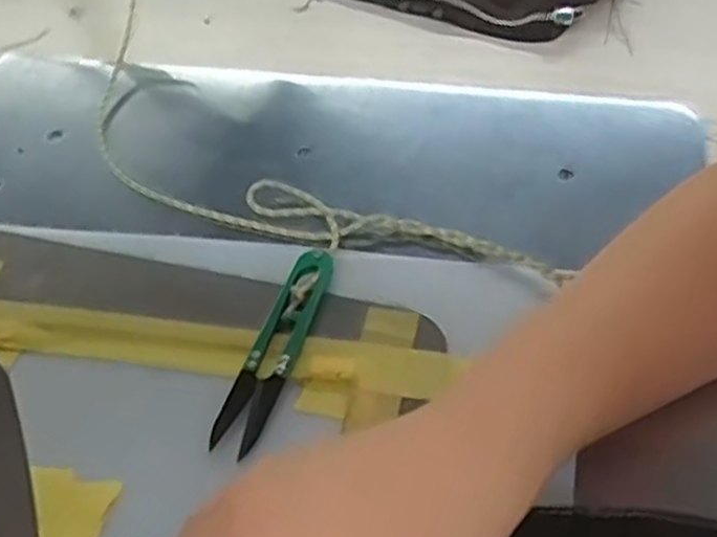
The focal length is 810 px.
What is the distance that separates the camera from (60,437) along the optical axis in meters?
0.36

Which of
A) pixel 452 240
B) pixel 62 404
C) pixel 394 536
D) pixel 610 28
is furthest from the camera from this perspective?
pixel 610 28

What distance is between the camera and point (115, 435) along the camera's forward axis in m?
0.36

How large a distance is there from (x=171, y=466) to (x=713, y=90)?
38.5 centimetres

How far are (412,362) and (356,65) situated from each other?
0.28m

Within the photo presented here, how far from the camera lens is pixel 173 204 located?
44.4cm

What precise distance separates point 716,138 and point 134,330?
13.36 inches

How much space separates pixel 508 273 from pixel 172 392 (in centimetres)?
16.5

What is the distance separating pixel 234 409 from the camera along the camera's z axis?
35.7cm

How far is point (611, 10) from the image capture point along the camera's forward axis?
1.808 feet

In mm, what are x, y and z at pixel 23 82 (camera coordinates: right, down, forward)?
(-217, -122, 540)

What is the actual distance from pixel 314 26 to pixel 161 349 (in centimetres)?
30.3

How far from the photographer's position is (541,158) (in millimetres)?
448

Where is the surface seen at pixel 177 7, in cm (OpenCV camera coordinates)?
(-13.8, -20.0, 62.2)

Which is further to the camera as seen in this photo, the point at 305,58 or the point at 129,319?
the point at 305,58

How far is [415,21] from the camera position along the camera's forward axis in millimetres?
570

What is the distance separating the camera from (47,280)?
42.0 cm

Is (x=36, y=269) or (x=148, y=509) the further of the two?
(x=36, y=269)

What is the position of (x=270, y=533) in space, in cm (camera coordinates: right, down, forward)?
(-2.3, 7.2, 22.7)

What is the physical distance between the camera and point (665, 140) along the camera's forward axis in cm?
46.1

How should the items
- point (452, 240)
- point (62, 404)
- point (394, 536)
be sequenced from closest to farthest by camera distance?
1. point (394, 536)
2. point (62, 404)
3. point (452, 240)

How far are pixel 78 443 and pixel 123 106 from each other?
22.0 cm

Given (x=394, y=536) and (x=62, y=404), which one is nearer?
(x=394, y=536)
